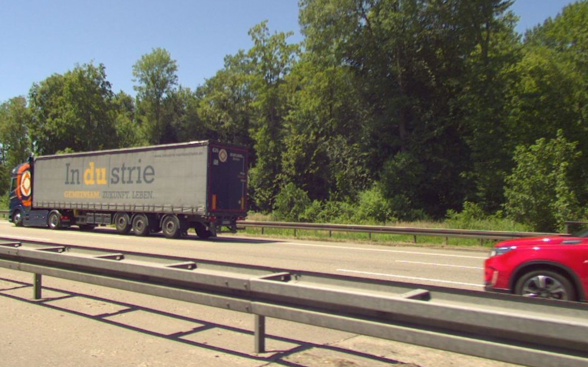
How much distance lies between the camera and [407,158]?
45.5 m

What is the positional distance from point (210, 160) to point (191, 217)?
98.9 inches

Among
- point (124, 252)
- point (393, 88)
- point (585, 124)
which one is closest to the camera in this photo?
point (124, 252)

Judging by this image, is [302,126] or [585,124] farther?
[302,126]

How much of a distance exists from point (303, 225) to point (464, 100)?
21246mm

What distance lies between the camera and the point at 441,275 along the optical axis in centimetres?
1219

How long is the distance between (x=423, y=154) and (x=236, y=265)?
36383 millimetres

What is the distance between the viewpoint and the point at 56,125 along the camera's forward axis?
6433 cm

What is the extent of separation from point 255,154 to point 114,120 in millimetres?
53928

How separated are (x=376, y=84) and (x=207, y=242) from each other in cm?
2986

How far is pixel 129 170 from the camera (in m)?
24.1

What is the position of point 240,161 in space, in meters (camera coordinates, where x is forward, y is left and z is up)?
(20.42, 2.08, 0.80)

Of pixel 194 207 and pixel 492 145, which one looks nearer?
pixel 194 207

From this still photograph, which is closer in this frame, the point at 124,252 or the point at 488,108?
the point at 124,252

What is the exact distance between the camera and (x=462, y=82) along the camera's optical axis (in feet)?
151

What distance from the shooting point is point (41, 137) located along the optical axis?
71.9m

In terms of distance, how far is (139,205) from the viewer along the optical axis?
23401 mm

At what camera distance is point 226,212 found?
67.7ft

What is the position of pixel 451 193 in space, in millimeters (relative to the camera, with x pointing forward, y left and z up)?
(46275, -12753, -808)

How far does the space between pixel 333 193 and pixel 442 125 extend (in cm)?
1210

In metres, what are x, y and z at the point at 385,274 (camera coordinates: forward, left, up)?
(12.01, -1.95, -1.94)

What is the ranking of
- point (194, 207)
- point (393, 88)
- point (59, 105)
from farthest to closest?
point (59, 105)
point (393, 88)
point (194, 207)

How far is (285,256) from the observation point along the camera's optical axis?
16.2 metres
